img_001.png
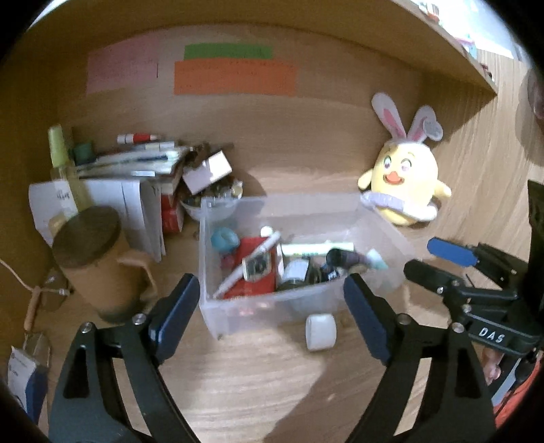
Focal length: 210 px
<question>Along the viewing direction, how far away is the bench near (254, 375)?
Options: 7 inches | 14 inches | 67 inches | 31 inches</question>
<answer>7 inches</answer>
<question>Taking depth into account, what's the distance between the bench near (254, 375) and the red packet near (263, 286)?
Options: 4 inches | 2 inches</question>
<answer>4 inches</answer>
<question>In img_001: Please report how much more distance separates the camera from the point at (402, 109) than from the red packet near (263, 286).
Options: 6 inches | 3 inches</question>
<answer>6 inches</answer>
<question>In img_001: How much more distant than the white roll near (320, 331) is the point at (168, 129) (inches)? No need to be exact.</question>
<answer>5 inches</answer>
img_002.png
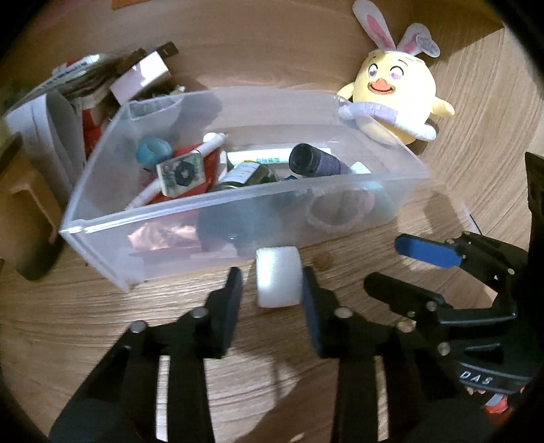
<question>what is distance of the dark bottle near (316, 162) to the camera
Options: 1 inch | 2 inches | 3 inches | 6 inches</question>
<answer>6 inches</answer>
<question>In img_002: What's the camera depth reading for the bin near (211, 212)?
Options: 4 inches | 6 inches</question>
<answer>4 inches</answer>
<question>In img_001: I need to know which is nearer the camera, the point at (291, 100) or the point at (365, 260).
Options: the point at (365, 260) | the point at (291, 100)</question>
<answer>the point at (365, 260)</answer>
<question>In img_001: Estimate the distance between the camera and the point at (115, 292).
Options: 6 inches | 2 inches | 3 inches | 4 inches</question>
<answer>6 inches</answer>
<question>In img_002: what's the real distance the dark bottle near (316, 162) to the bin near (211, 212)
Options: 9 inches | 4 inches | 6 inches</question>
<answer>4 inches</answer>
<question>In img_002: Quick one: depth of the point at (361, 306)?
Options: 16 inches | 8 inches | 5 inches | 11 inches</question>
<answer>5 inches</answer>
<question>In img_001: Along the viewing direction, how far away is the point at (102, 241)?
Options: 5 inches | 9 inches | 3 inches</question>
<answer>5 inches</answer>
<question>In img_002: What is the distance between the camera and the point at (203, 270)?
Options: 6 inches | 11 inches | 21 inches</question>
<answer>6 inches</answer>
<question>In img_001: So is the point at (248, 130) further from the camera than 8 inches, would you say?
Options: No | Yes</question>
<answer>Yes</answer>
